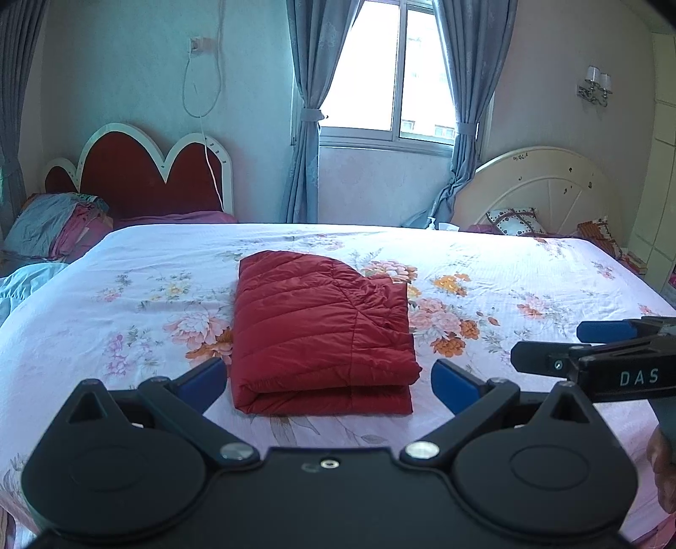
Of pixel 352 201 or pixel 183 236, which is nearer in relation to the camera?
pixel 183 236

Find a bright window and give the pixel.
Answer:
[393,68]

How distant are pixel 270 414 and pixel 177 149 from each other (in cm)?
147.9

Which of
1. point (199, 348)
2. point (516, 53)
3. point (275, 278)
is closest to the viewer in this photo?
point (199, 348)

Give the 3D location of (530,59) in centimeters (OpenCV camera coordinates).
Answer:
(120.1, -133.1, 118.3)

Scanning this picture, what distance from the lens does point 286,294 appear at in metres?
0.46

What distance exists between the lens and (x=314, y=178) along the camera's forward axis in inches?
56.58

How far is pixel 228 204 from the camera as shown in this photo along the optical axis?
1.53m

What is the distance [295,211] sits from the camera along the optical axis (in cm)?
151.1

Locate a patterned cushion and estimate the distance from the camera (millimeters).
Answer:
(513,221), 1579 millimeters

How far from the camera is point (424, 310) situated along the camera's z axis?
0.55 metres

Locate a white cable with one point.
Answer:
[200,118]

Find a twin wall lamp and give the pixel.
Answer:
[596, 85]

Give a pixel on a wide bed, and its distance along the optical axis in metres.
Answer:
(127,270), 0.563 metres

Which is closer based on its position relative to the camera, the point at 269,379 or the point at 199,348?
the point at 269,379

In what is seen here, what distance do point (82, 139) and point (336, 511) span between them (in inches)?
79.38

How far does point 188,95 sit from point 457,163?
1460 millimetres

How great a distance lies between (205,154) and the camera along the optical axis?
1.39 m

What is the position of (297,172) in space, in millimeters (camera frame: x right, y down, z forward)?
(-139, -531, 1416)

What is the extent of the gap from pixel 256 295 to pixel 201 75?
1383mm

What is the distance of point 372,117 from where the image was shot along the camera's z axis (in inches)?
58.64

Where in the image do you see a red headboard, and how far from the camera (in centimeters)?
(140,173), 135.3 centimeters

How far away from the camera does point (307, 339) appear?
365mm
